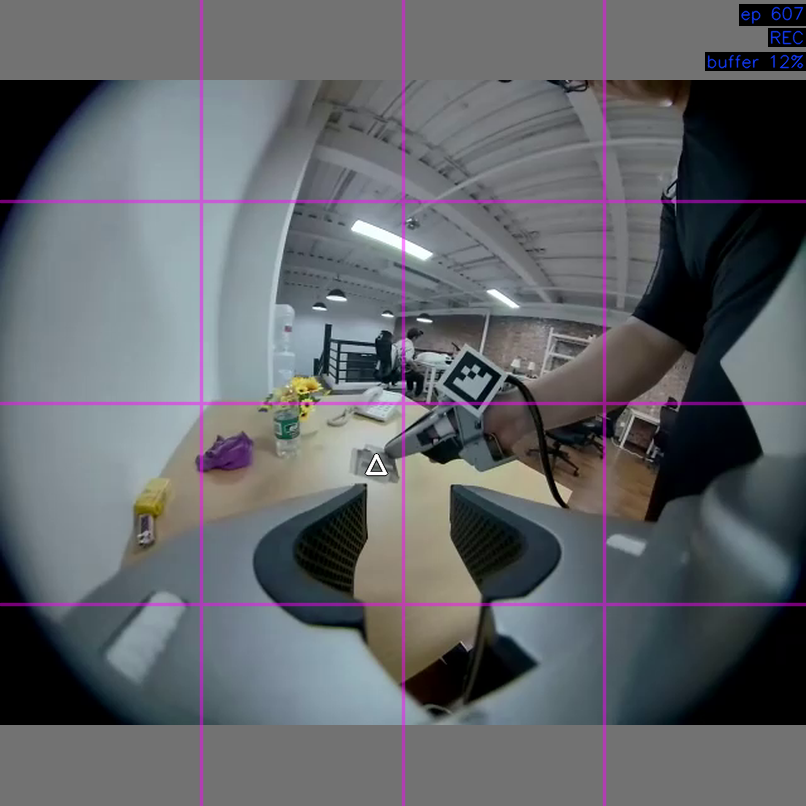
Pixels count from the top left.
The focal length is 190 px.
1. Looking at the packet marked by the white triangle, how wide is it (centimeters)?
4.7 centimetres.
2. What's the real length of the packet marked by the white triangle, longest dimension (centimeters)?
6.7 centimetres.
